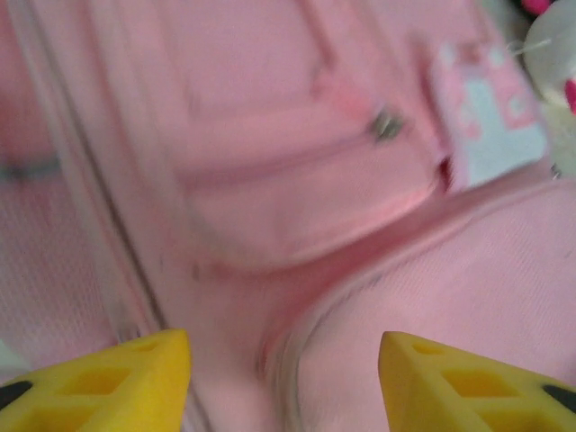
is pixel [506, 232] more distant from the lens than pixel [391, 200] yes
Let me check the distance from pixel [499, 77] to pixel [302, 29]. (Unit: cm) 13.9cm
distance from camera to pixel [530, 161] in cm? 21.3cm
